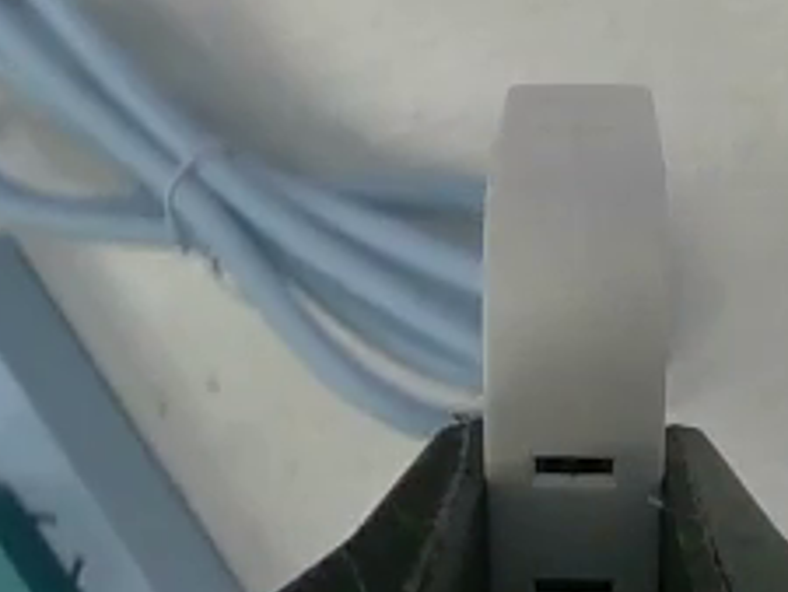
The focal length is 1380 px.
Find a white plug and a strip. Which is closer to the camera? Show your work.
White plug: pixel (579, 310), depth ≈ 12.5 cm
Strip: pixel (19, 415), depth ≈ 30.2 cm
Comparison: 12.5 < 30.2
Answer: white plug
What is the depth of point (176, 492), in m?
0.325
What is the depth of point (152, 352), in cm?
32.0
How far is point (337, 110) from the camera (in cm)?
29.4
